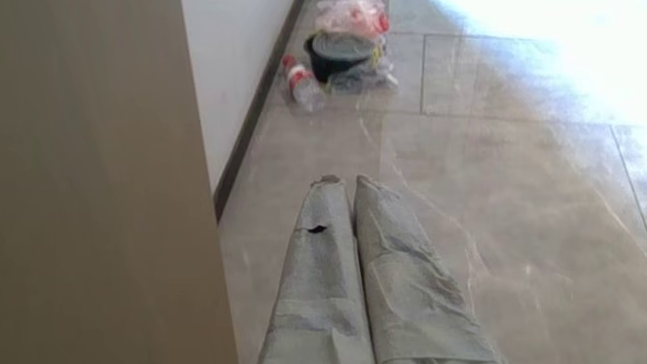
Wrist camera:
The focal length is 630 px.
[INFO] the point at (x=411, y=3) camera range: 76 in
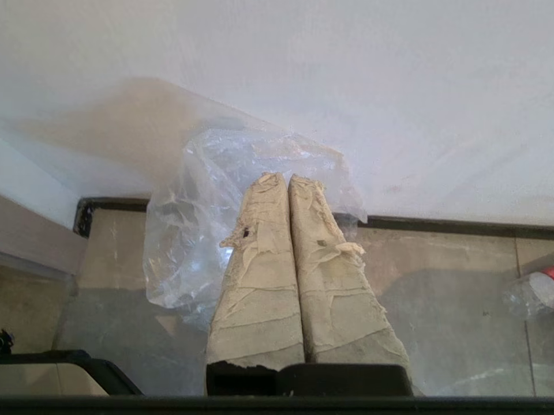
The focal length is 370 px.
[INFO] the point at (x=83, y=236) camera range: 27 in
